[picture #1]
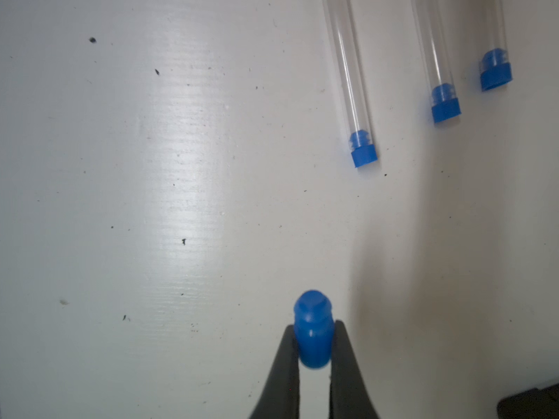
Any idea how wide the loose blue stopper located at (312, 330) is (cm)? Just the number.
1.5
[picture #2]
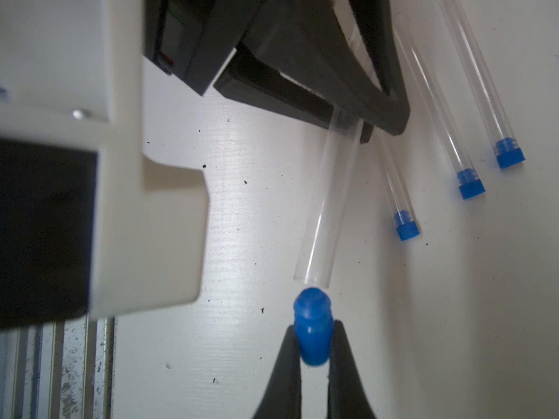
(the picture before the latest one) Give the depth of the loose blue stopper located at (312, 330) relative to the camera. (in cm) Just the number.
8.1
